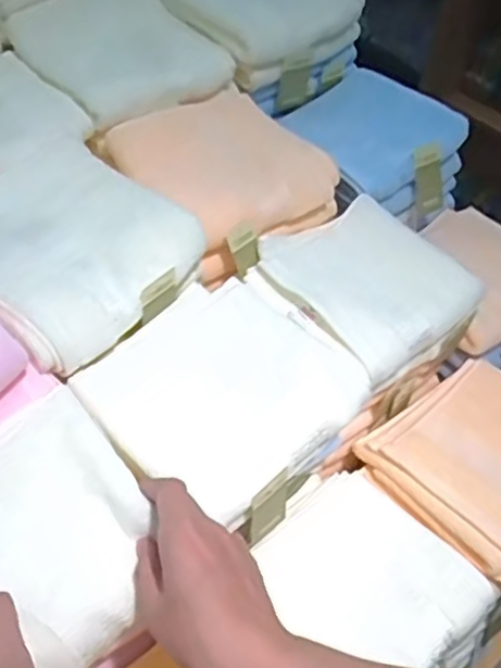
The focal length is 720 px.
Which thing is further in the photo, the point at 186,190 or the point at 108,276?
the point at 186,190

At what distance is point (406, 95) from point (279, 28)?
7.00 inches

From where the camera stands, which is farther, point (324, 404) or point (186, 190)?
point (186, 190)

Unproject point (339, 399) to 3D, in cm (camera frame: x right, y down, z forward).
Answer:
(7.5, 5.5, 60.2)

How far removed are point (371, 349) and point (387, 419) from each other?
6.09 inches

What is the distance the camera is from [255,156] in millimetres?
722

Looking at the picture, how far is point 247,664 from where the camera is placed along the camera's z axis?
0.41 metres

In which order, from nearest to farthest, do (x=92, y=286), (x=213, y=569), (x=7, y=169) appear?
(x=213, y=569), (x=92, y=286), (x=7, y=169)

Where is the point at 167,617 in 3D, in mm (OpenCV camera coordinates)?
(-50, 173, 434)

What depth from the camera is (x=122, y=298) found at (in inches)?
23.12

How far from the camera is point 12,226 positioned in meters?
0.62

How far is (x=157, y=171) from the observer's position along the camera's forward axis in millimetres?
709

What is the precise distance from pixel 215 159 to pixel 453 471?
1.235 feet

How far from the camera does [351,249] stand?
2.360ft

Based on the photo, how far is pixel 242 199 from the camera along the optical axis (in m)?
0.71

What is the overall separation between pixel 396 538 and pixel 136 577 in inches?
9.64

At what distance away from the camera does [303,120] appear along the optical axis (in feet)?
2.94

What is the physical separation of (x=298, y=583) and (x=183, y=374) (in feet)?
0.69

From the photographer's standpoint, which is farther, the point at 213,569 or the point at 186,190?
the point at 186,190

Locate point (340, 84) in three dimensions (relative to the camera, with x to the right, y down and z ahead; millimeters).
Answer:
(114, -317, 923)

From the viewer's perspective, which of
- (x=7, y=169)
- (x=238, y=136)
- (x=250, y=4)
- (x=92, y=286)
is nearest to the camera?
(x=92, y=286)

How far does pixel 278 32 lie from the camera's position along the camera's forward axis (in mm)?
817

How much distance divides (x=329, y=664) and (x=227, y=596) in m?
0.07
